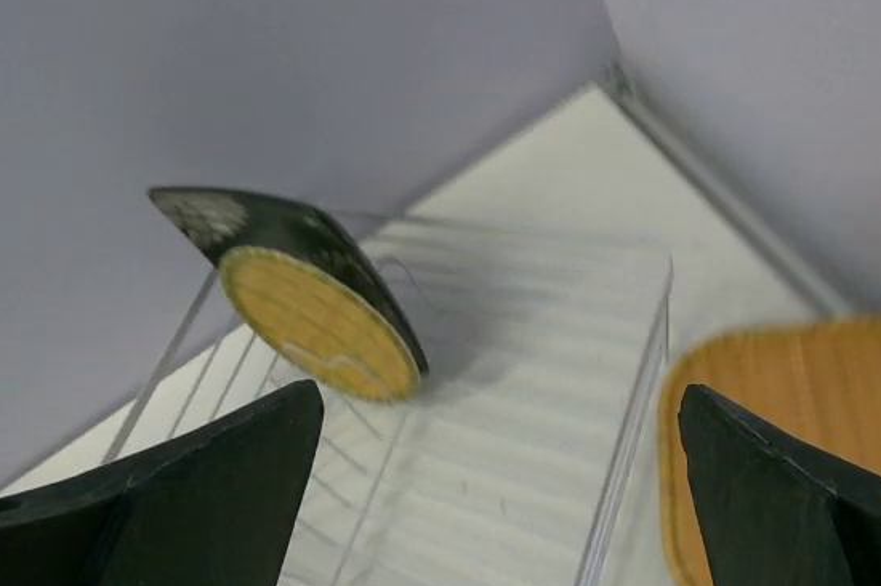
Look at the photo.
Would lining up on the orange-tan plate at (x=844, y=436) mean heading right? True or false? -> true
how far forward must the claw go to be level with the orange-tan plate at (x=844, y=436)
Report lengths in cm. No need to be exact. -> 12
